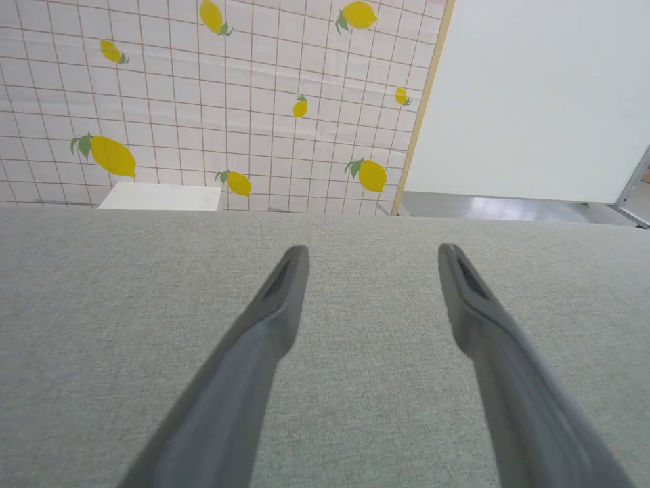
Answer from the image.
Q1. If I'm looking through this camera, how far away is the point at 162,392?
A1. I'd estimate 18.1 centimetres.

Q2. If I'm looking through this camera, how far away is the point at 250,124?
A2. I'd estimate 76.8 centimetres.

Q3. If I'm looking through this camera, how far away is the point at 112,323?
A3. I'd estimate 21.5 centimetres.

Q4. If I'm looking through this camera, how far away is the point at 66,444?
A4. I'd estimate 15.7 centimetres.

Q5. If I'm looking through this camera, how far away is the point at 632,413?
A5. I'd estimate 19.0 centimetres.

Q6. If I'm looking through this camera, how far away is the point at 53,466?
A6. I'd estimate 14.9 centimetres.

